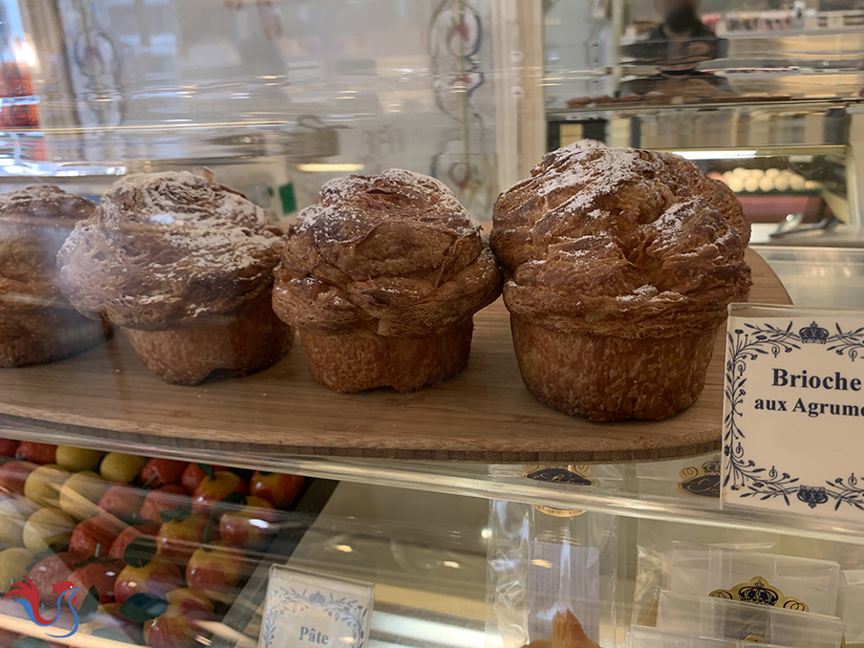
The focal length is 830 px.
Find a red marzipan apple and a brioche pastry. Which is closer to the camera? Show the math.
Red marzipan apple: pixel (146, 579), depth: about 44.1 cm
Brioche pastry: pixel (618, 278), depth: about 31.8 cm
Compare the depths: 31.8 < 44.1
Answer: brioche pastry
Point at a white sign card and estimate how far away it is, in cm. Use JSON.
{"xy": [818, 412], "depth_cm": 26.9}
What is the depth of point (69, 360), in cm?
42.4
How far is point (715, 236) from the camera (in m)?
0.324
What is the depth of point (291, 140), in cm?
38.4
